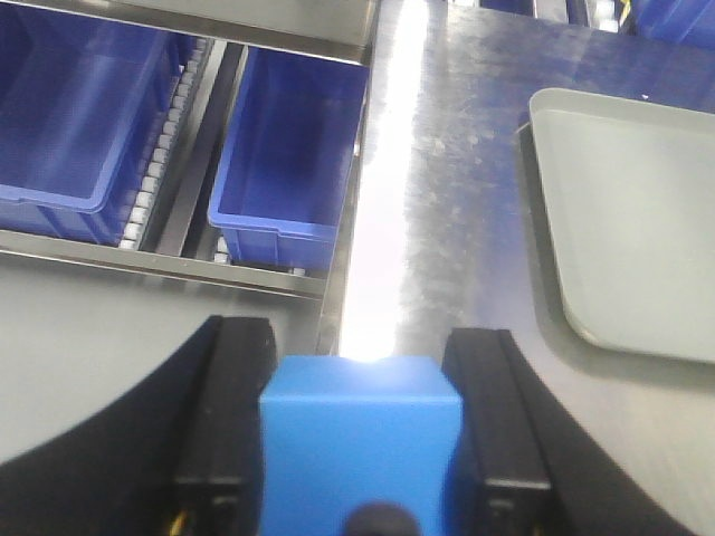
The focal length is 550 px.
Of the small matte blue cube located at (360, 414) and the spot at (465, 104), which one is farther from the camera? spot at (465, 104)
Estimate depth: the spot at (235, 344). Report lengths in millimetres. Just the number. 101
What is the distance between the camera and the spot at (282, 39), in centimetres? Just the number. 52.5
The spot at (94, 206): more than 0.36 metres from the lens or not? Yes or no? yes
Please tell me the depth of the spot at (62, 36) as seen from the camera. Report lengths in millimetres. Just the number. 1074
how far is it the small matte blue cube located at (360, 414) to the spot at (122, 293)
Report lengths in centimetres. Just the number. 117.9
